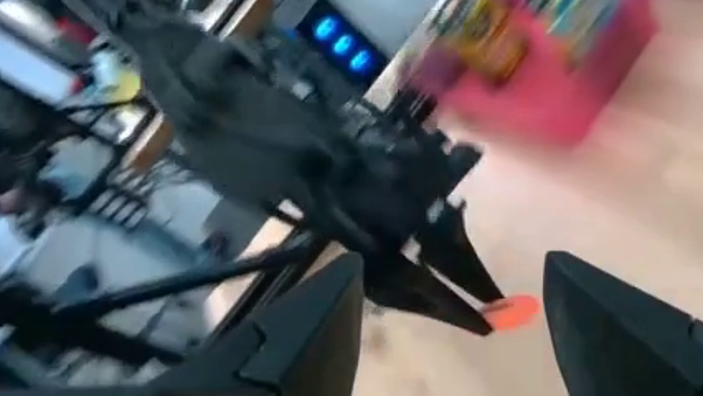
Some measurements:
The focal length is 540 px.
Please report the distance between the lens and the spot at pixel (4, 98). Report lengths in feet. Approx. 6.3 ft.
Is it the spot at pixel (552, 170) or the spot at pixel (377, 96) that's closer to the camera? The spot at pixel (552, 170).
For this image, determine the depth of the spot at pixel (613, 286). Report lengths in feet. Approx. 0.3 ft.
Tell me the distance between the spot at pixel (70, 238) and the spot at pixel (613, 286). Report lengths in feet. Approx. 11.0 ft.
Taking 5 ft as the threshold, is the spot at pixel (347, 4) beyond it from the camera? Yes.
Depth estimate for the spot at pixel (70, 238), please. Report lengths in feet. Approx. 10.0 ft.
